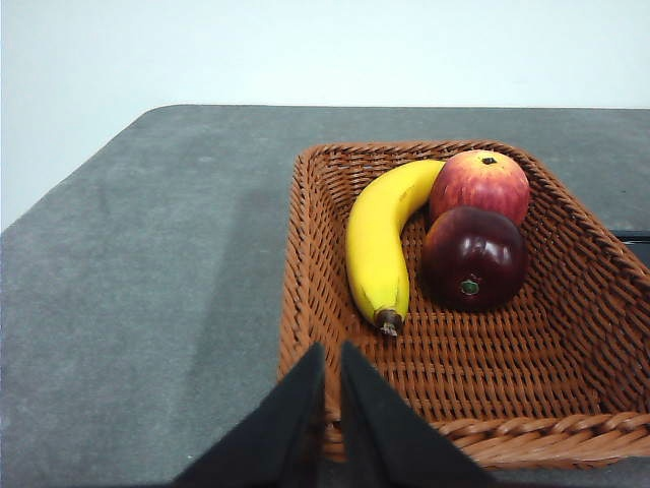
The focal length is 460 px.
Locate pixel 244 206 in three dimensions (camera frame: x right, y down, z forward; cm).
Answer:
(-8.5, -3.6, 44.1)

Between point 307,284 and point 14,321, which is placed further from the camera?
point 14,321

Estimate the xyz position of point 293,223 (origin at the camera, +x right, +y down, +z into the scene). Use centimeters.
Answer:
(-2.6, -1.4, 29.6)

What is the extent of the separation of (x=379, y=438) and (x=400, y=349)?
0.674 ft

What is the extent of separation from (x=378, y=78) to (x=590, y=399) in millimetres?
563

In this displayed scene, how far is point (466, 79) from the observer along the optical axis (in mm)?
696

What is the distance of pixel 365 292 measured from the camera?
27.1 centimetres

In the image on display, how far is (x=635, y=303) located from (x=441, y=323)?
0.10m

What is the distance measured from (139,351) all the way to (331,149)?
0.716 ft

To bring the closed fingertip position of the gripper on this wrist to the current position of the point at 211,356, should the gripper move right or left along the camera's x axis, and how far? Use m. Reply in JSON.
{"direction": "left", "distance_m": 0.075}

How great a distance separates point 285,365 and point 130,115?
0.65 metres

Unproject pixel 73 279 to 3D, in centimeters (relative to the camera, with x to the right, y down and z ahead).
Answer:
(-19.4, 2.6, 34.7)

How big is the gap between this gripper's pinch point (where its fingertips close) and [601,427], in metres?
0.13

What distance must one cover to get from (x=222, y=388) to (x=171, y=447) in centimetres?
4.1

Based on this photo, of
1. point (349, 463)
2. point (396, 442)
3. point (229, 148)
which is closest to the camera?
point (396, 442)

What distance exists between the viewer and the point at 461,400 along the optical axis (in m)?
0.25

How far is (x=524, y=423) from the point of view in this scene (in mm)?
180

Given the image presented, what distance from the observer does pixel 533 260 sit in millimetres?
328

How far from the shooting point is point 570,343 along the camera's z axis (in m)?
0.27

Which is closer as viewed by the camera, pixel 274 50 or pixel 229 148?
pixel 229 148

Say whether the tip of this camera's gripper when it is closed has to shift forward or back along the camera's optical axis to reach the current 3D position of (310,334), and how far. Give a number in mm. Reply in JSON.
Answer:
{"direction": "forward", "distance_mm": 94}

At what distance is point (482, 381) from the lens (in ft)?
0.85

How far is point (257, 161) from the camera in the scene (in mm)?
536

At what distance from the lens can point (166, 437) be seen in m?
0.24

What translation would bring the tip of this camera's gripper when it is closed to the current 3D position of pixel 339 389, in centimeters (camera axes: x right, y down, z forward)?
(0.3, 4.2, 10.6)

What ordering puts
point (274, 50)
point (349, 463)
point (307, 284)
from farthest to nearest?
point (274, 50)
point (307, 284)
point (349, 463)

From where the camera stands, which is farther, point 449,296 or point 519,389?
point 449,296
